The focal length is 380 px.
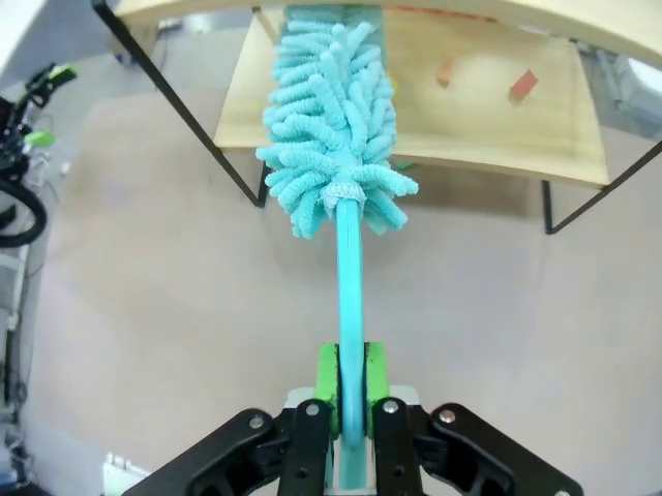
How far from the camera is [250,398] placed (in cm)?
45.0

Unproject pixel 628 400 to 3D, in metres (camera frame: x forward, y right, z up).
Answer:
(0.336, 0.388, -0.179)

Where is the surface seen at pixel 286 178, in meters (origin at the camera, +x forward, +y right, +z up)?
(0.152, -0.014, 0.033)

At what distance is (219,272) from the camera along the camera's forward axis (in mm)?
498

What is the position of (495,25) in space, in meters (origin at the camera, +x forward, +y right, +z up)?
(0.310, 0.182, 0.243)

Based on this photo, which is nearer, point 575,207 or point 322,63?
point 322,63

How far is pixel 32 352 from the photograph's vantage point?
0.555 meters

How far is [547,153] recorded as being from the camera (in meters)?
0.273

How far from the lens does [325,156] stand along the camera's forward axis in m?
0.145

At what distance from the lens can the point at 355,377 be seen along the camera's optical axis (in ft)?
0.404

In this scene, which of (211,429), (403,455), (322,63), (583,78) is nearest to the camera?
(403,455)

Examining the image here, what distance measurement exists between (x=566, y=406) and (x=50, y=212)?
2.969 feet

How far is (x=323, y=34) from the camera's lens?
0.514 feet

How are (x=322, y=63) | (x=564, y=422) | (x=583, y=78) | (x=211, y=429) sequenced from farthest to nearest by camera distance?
(x=211, y=429) > (x=564, y=422) > (x=583, y=78) > (x=322, y=63)

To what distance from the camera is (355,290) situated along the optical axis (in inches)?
5.21

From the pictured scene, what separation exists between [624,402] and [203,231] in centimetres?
61.6

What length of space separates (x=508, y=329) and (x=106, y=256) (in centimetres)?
59.5

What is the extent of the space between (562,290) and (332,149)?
1.266ft

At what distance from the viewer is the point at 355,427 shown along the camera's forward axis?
11.7cm

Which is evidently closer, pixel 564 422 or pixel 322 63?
pixel 322 63

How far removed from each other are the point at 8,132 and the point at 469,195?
23.41 inches

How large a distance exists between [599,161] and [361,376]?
0.295m
